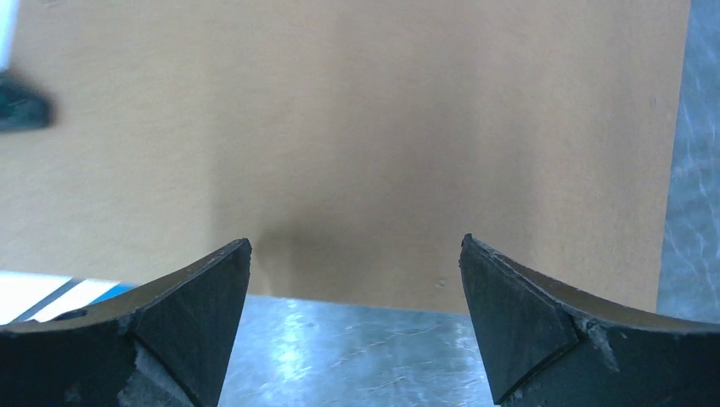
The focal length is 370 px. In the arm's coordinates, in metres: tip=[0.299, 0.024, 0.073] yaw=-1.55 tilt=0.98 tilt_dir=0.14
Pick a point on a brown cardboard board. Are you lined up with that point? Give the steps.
Brown cardboard board: pixel (343, 131)
Where the gripper would land if it went straight down: (369, 244)
Error right in the picture ≈ -0.011 m
Error up in the picture ≈ 0.057 m
Picture right, in the arm's axes = (cos(yaw), sin(yaw)) = (cos(-1.55), sin(-1.55)) = (0.021, -1.000)
Picture up, in the arm's axes = (-sin(yaw), cos(yaw)) = (1.000, 0.021)
Move = error right × picture right + error up × picture up = -0.011 × (0.021, -1.000) + 0.057 × (1.000, 0.021) = (0.057, 0.012) m
Target = tip + move = (0.299, 0.024) + (0.057, 0.012) = (0.356, 0.036) m
Length of the move = √(0.057² + 0.012²) = 0.058 m
Lined up (within 0.02 m)? 0.058 ≥ 0.02, so no
